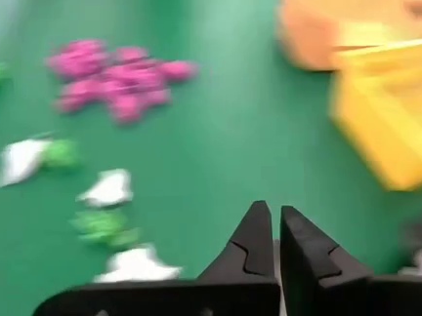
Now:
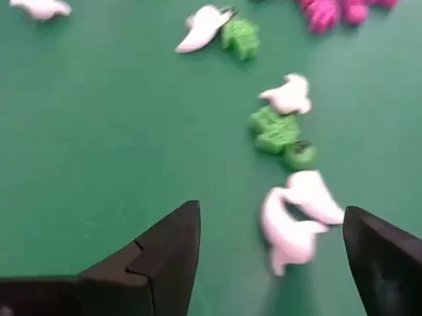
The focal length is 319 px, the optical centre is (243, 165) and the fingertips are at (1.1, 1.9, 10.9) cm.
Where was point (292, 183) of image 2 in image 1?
[120, 265]
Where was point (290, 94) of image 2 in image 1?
[107, 191]
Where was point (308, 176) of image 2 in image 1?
[133, 254]
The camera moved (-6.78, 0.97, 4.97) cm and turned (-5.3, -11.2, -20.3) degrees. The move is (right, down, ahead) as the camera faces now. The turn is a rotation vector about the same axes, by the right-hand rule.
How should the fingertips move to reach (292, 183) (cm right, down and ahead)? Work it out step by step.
In image 1: (120, 265)
Lens distortion: small
With the camera's turn undone = (120, 265) rotated by (5.3, 11.2, 20.3) degrees = (168, 195)
Disparity in x = 168 - 292 = -124 px
Pixels from centre = 168 - 243 = -75 px
Depth = (focal length · move right - pixels from centre · move ahead) / disparity = (319 · (-6.78) - (-75) · 4.97) / (-124) = (-2162.82 - (-372.75)) / (-124) = -1790.07 / (-124) = 14.4 cm
Right of the camera = (x - centre x) · depth / focal length = (292 - 243) · 14.4 / 319 = 2.2 cm
Down from the camera = (y - centre y) · depth / focal length = (183 - 165) · 14.4 / 319 = 0.8 cm
From the fingertips = (right, down, depth) - fingertips = (2.2, 0.8, 14.4) - (1.1, 1.9, 10.9) = (1.1, -1.1, 3.5) cm
Between the fingers? no
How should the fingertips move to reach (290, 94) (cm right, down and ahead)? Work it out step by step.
In image 1: (107, 191)
Lens distortion: small
With the camera's turn undone = (107, 191) rotated by (5.3, 11.2, 20.3) degrees = (179, 126)
Disparity in x = 179 - 290 = -111 px
Pixels from centre = 179 - 243 = -64 px
Depth = (focal length · move right - pixels from centre · move ahead) / disparity = (319 · (-6.78) - (-64) · 4.97) / (-111) = (-2162.82 - (-318.08)) / (-111) = -1844.74 / (-111) = 16.6 cm
Right of the camera = (x - centre x) · depth / focal length = (290 - 243) · 16.6 / 319 = 2.4 cm
Down from the camera = (y - centre y) · depth / focal length = (94 - 165) · 16.6 / 319 = -3.7 cm
From the fingertips = (right, down, depth) - fingertips = (2.4, -3.7, 16.6) - (1.1, 1.9, 10.9) = (1.3, -5.6, 5.7) cm
Between the fingers? no
